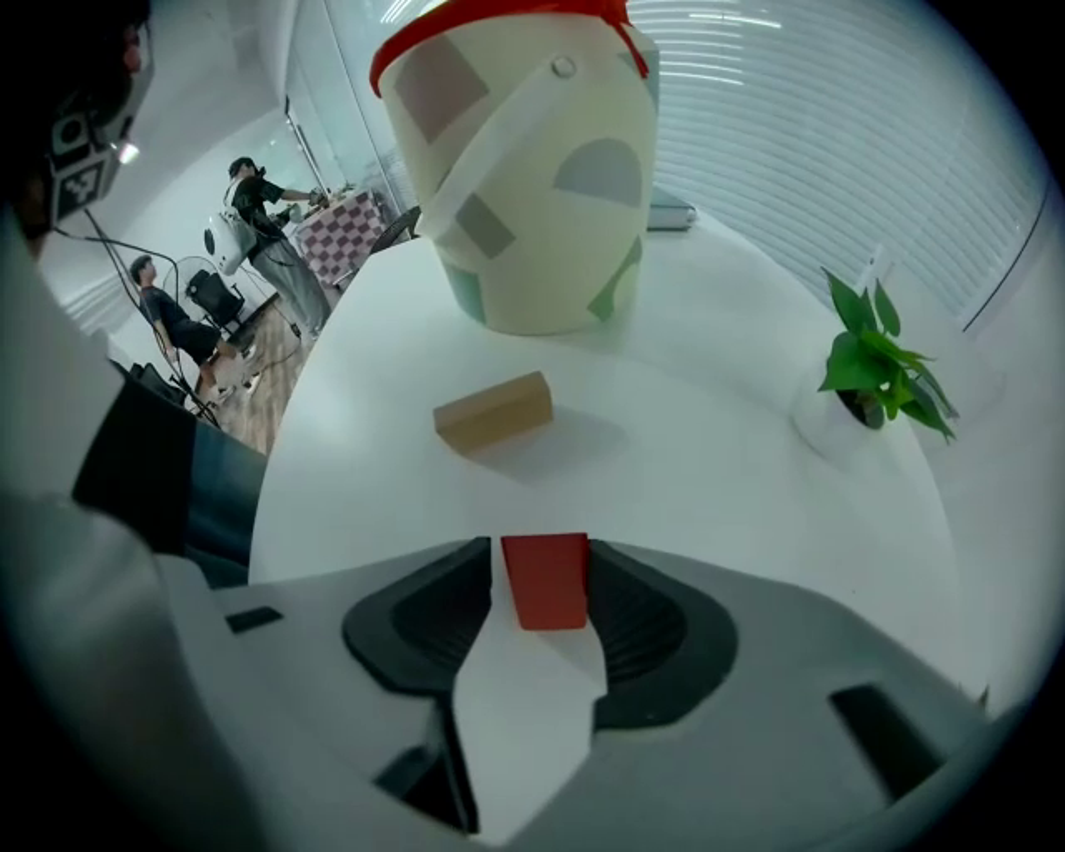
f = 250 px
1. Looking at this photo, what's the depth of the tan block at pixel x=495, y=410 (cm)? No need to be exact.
12 cm.
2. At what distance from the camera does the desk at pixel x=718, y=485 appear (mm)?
116 mm.
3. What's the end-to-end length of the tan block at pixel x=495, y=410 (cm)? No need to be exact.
6 cm.
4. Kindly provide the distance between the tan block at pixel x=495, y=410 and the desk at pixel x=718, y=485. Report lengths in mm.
125 mm.
